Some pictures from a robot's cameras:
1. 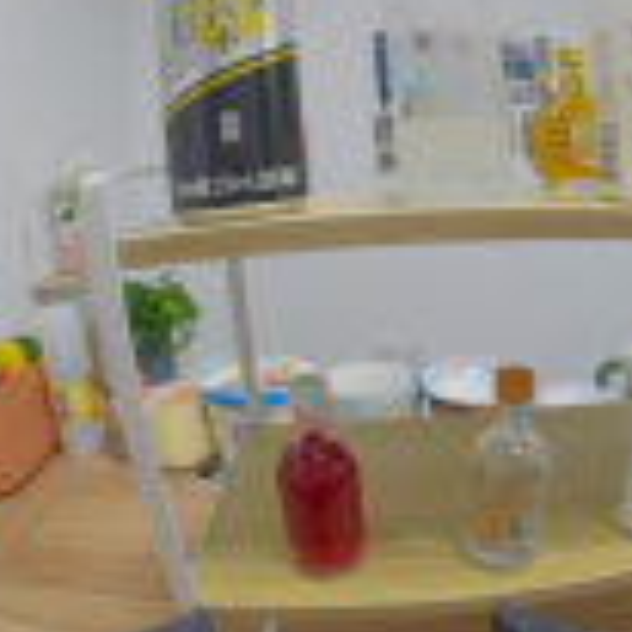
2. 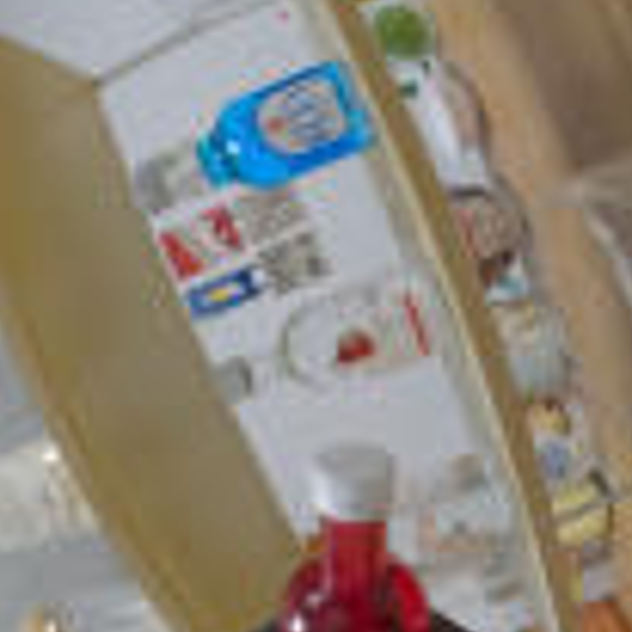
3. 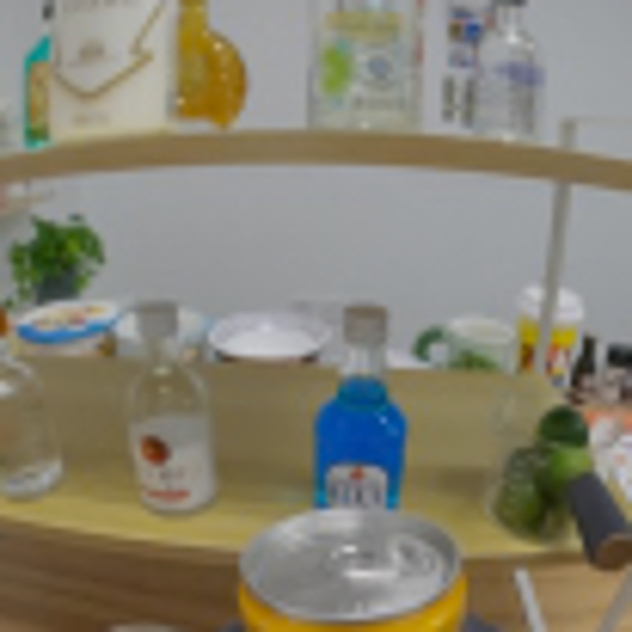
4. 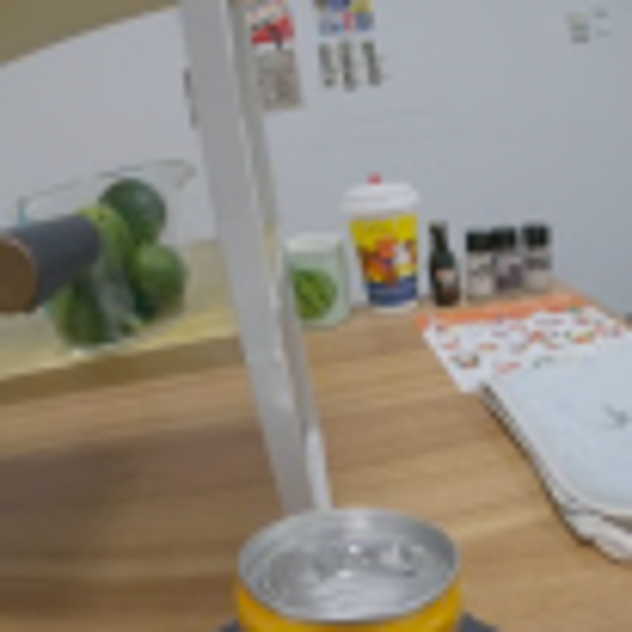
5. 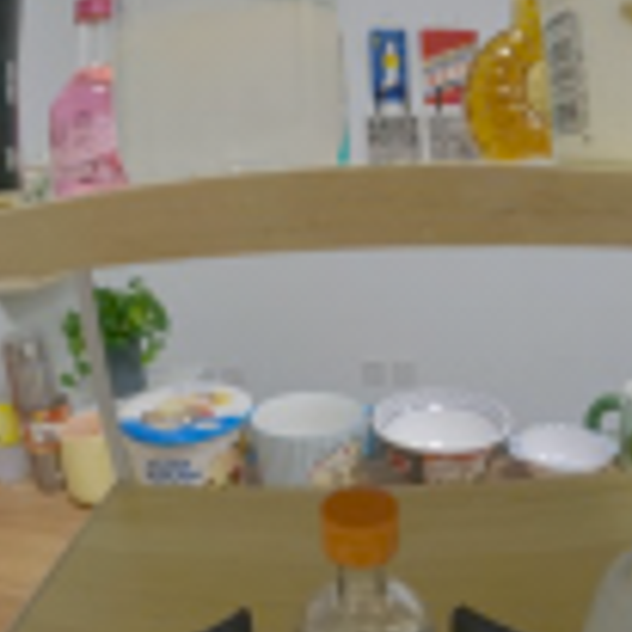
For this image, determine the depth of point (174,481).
~51.1 centimetres
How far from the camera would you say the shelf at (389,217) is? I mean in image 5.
~6.7 centimetres
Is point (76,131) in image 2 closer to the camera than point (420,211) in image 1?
no
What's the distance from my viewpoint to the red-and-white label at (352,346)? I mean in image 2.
~20.1 centimetres
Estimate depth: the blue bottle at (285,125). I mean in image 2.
~18.7 centimetres
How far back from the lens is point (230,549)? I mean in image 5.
~24.5 centimetres
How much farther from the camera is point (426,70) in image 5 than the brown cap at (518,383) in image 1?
150.9 centimetres
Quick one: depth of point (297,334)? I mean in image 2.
~20.9 centimetres
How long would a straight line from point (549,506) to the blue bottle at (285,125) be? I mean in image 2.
~17.8 centimetres
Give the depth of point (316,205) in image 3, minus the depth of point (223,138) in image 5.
189.0 centimetres
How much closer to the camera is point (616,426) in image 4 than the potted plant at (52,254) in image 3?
104.7 centimetres
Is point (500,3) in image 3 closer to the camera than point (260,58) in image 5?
no
